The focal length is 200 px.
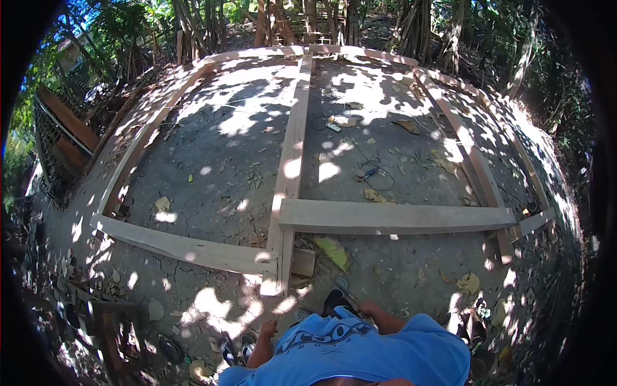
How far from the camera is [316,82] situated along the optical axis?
2.80 m

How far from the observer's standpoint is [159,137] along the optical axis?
2260mm

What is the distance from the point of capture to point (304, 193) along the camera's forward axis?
67.94 inches

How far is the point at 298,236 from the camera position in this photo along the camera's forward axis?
5.034 ft

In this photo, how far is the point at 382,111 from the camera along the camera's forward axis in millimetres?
2506

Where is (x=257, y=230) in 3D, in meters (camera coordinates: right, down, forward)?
(-0.384, 0.324, 1.572)

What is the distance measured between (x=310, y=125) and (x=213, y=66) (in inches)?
112.00

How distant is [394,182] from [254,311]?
1.72 m

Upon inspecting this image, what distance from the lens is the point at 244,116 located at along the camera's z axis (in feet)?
7.55

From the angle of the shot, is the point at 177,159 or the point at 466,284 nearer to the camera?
the point at 466,284

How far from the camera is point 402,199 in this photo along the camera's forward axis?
1.70m

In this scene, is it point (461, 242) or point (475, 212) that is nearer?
point (475, 212)

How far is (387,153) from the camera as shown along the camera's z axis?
6.690 feet

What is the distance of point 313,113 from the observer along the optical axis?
231.0 centimetres

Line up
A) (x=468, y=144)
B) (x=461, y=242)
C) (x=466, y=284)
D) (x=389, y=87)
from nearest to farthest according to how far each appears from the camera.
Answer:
(x=466, y=284)
(x=461, y=242)
(x=468, y=144)
(x=389, y=87)

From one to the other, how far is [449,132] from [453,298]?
2.35 metres

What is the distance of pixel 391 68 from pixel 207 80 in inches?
149.80

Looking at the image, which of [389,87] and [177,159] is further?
[389,87]

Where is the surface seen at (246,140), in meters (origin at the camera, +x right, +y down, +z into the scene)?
(-0.671, -0.580, 2.146)

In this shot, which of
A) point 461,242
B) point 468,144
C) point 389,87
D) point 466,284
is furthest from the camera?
point 389,87

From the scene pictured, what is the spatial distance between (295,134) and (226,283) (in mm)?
1416

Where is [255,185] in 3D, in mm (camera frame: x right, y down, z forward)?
(-464, -53, 1825)

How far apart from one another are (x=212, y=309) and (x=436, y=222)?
1793 mm
